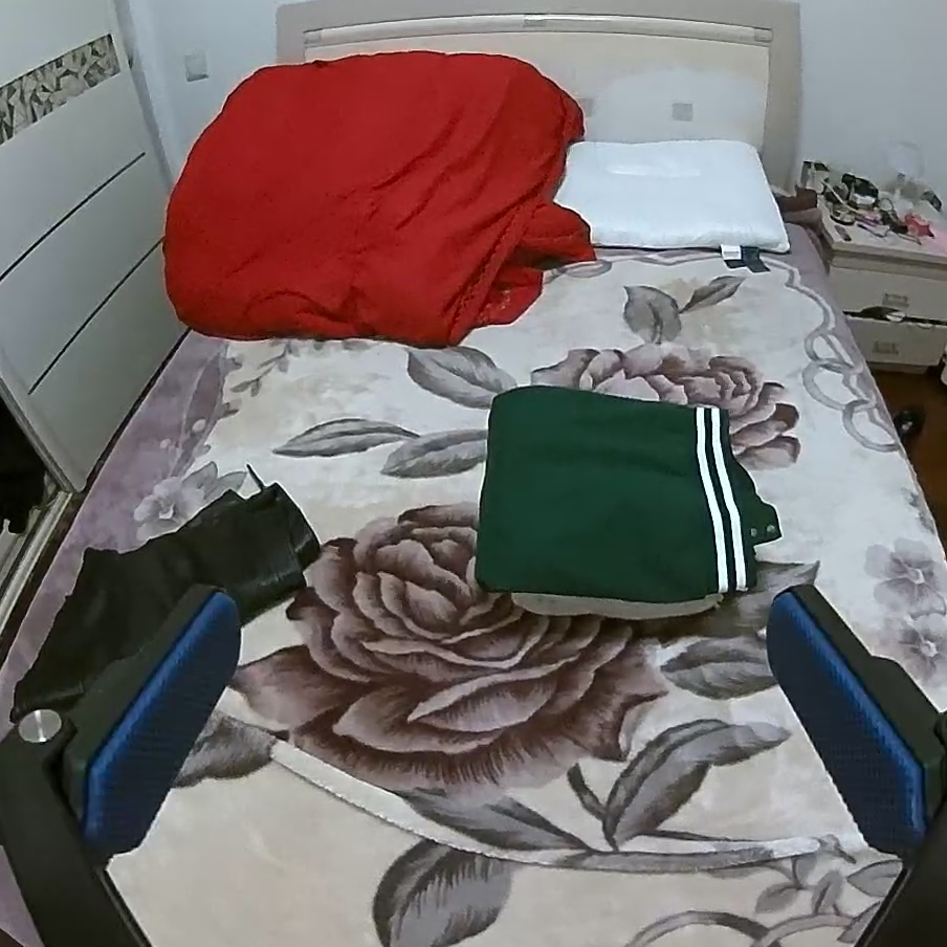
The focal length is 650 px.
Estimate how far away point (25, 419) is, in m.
1.319
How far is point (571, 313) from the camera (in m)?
1.151
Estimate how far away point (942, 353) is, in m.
1.433
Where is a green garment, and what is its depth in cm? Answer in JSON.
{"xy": [613, 500], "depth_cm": 65.4}
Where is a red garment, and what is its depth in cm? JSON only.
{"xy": [380, 192], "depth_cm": 116.1}
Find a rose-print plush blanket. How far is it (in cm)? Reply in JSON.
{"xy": [450, 816], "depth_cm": 54.3}
